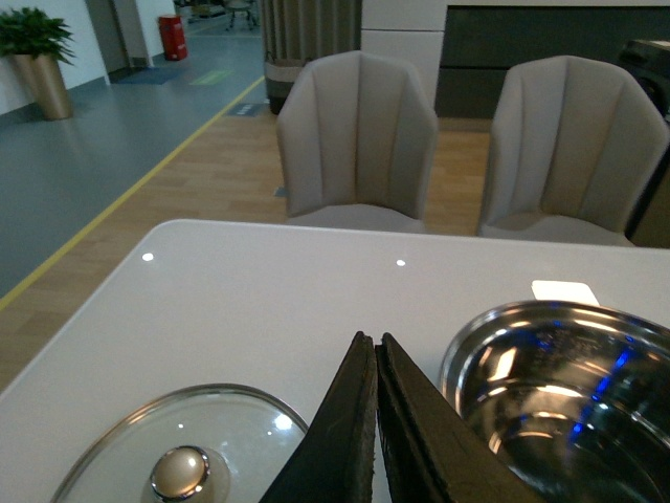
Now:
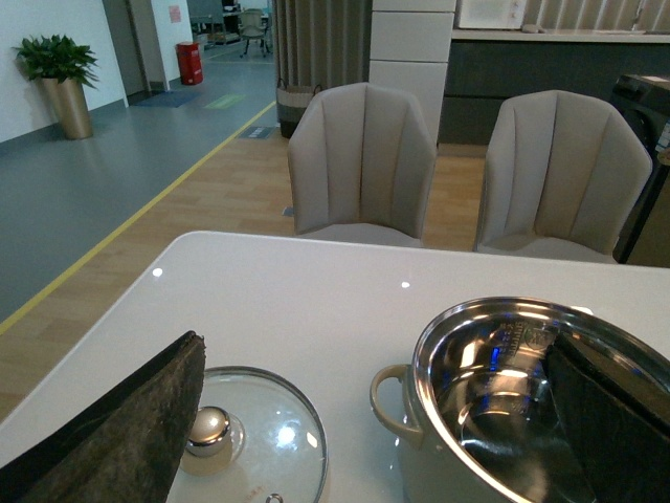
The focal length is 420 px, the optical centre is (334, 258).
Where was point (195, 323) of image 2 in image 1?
[175, 324]
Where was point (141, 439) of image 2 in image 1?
on the gripper
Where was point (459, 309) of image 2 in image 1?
[492, 315]
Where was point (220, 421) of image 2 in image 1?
[198, 465]
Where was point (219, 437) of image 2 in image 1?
[198, 486]
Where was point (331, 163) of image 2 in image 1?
[324, 140]
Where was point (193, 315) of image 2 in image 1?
[173, 315]
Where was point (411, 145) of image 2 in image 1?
[410, 118]
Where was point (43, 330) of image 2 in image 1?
[24, 324]
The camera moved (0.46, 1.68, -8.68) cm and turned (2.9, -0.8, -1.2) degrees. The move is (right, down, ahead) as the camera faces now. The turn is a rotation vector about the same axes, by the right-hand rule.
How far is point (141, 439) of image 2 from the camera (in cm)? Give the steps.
Match in image 1: it moves with the camera, so can't triangulate
Estimated depth ~ 7.3 cm
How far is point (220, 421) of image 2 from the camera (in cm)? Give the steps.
Match in image 1: (198, 465)
Lens distortion: small
With the camera's turn undone = (198, 465) rotated by (-2.9, 0.8, 1.2) degrees = (196, 488)
Shift in y = 488 - 421 = 67 px
Pixels from centre = 488 - 258 = 230 px
Depth = (focal length * move down - pixels from centre * move ahead) / shift = (420 * 1.68 - 230 * (-8.68)) / 67 = (705.6 - (-1996.4)) / 67 = 2702 / 67 = 40.3 cm
